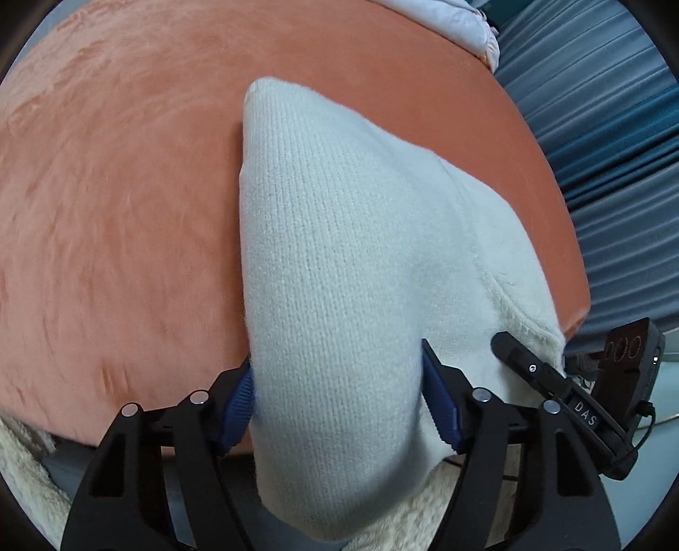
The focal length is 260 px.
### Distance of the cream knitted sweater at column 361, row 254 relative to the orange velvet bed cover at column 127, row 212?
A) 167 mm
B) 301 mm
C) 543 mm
A

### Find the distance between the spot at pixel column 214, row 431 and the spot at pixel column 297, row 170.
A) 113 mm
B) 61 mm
A

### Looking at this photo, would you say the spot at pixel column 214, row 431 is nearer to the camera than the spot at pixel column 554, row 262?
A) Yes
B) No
A

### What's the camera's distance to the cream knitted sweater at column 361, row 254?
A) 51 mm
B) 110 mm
B

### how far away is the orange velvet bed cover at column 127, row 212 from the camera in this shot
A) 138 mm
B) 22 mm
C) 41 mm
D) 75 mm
A

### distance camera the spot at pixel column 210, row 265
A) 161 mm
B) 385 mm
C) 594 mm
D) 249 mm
A

